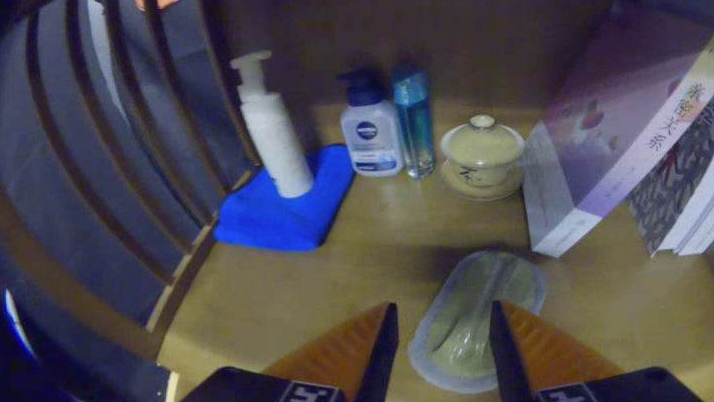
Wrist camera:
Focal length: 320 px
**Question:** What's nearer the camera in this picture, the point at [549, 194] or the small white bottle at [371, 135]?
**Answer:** The point at [549, 194].

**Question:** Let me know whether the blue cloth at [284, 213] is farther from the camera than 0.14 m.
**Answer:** Yes.

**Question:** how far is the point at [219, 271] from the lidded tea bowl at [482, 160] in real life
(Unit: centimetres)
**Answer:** Approx. 29.7 cm.

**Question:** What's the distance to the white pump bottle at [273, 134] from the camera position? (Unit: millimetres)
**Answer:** Approx. 326 mm.

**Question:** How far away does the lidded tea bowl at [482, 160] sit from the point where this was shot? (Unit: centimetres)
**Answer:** Approx. 26.8 cm.

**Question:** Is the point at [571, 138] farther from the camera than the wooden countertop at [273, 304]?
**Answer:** No.

